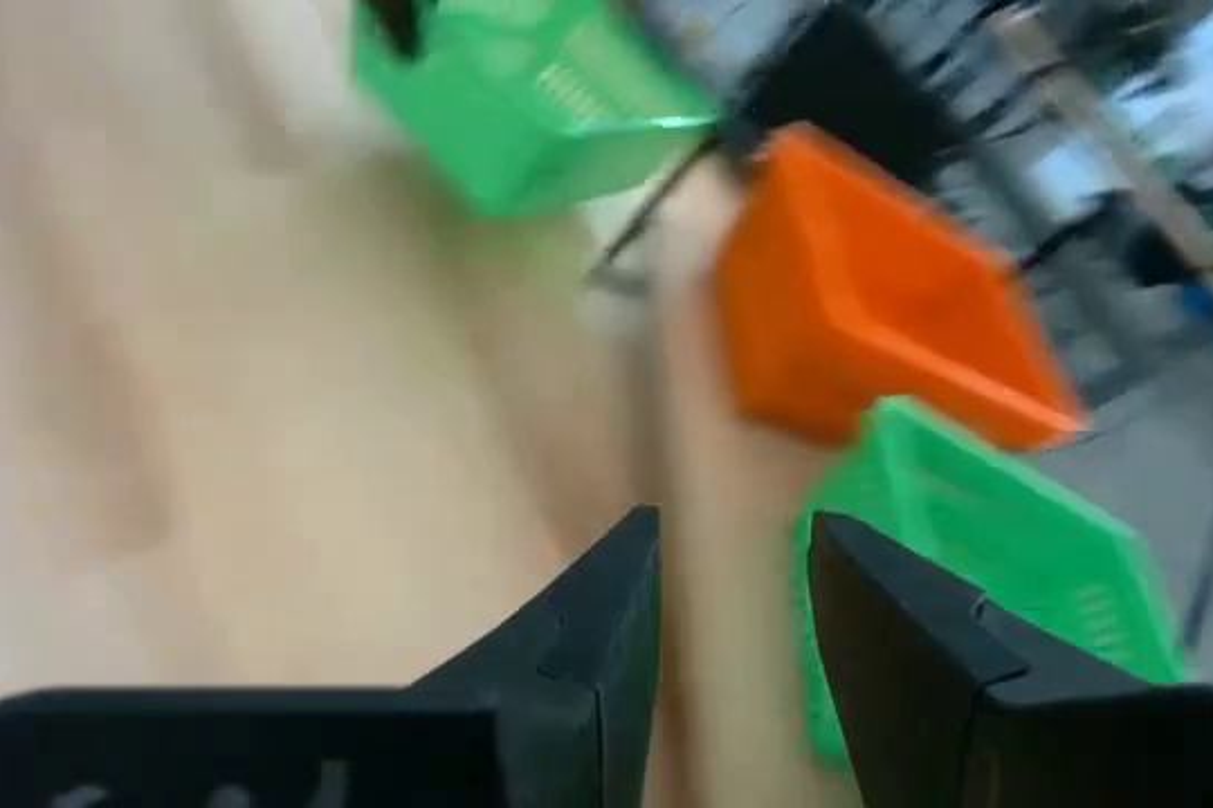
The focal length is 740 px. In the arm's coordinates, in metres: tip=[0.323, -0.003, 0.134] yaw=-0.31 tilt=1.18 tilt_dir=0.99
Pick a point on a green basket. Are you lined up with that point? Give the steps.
Green basket: at (582, 138)
Where the gripper would land if lowered vertically: (416, 781)
Offset right in the picture: about -0.014 m (measured parallel to the ground, though from here the point appears right of the landing spot)
Offset up in the picture: about 0.219 m
Picture right, in the arm's axes = (cos(yaw), sin(yaw)) = (cos(-0.31), sin(-0.31)) = (0.952, -0.305)
Picture up, in the arm's axes = (-sin(yaw), cos(yaw)) = (0.305, 0.952)
Move = offset right * picture right + offset up * picture up = -0.014 * (0.952, -0.305) + 0.219 * (0.305, 0.952) = (0.053, 0.213) m
Goal = tip + move = (0.323, -0.003) + (0.053, 0.213) = (0.376, 0.210) m
Length of the move = sqrt(0.053^2 + 0.213^2) = 0.219 m
Lined up (within 0.02 m)? 0.219 >= 0.02, so no
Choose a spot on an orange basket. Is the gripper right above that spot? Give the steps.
Orange basket: at (922, 295)
Where the gripper would land if lowered vertically: (416, 781)
Offset right in the picture: about 0.178 m
Offset up in the picture: about 0.240 m
Picture right, in the arm's axes = (cos(yaw), sin(yaw)) = (cos(-0.31), sin(-0.31)) = (0.952, -0.305)
Picture up, in the arm's axes = (-sin(yaw), cos(yaw)) = (0.305, 0.952)
Move = offset right * picture right + offset up * picture up = 0.178 * (0.952, -0.305) + 0.240 * (0.305, 0.952) = (0.243, 0.174) m
Goal = tip + move = (0.323, -0.003) + (0.243, 0.174) = (0.566, 0.171) m
Length of the move = sqrt(0.243^2 + 0.174^2) = 0.299 m
Lined up (within 0.02 m)? 0.299 >= 0.02, so no
